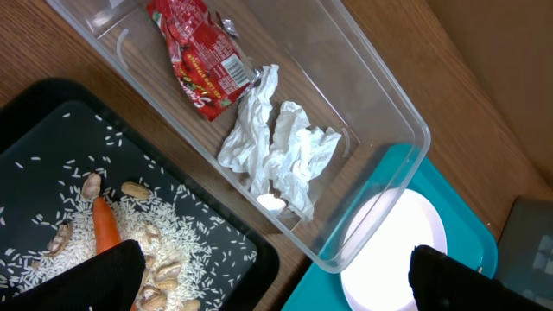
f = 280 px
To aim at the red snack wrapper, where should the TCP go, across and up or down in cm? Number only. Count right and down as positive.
[-6.9, -3.0]
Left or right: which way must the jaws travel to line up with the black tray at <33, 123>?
left
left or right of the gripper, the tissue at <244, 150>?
left
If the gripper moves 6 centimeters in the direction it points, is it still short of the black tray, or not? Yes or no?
yes
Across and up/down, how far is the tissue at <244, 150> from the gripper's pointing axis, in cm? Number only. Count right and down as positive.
[-3.4, 5.3]
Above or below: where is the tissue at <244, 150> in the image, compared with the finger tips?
above
